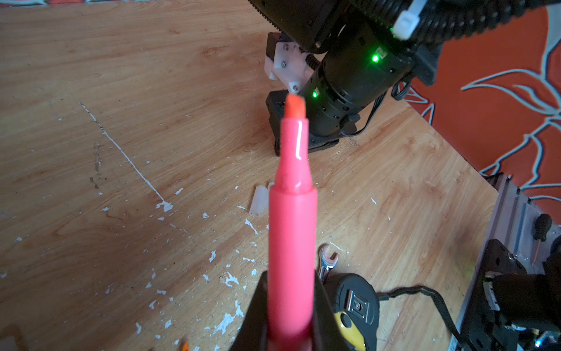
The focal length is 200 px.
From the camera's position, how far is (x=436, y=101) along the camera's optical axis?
20.35 inches

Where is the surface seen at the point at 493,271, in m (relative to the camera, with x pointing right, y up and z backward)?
(0.338, -0.158, -0.320)

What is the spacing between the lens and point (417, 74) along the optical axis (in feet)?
0.455

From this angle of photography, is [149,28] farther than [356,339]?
Yes

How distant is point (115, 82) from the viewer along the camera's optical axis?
11.00 inches

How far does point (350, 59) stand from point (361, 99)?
31mm

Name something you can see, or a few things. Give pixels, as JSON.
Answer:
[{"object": "pink pen", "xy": [291, 243]}]

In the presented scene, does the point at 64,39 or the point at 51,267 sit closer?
the point at 51,267

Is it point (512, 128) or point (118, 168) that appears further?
point (512, 128)

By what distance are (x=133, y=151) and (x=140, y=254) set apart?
11.8 centimetres

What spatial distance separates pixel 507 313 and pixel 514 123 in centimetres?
37.4

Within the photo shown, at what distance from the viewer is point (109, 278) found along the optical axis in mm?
189

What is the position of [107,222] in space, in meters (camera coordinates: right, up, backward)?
(-0.188, -0.053, -0.207)

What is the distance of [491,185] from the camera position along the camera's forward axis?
18.49 inches

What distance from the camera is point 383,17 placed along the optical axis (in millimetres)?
110

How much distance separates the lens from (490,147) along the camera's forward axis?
0.480 meters

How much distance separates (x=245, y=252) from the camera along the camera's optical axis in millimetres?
234

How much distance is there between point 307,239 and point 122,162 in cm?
27.1
